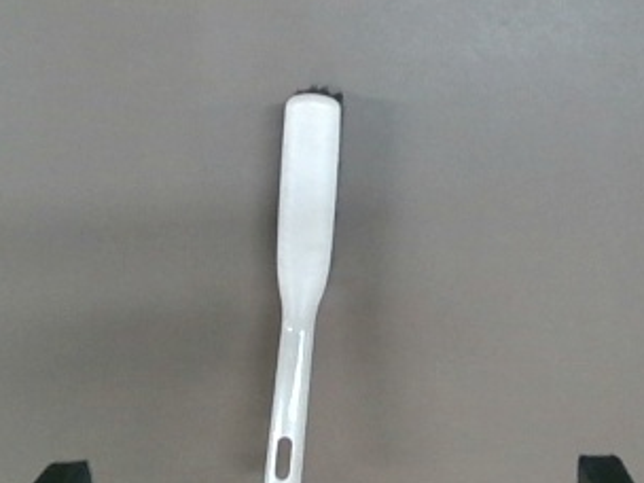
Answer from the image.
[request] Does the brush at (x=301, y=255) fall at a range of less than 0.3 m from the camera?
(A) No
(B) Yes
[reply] A
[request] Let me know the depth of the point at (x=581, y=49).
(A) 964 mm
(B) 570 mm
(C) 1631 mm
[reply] B
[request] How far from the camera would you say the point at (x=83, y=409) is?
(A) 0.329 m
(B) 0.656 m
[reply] B
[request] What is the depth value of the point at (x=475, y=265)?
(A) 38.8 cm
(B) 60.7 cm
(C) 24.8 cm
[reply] B
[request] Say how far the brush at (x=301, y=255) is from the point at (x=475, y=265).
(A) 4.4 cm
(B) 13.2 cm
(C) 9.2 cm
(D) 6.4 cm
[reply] B
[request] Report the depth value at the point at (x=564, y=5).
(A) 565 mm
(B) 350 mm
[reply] A
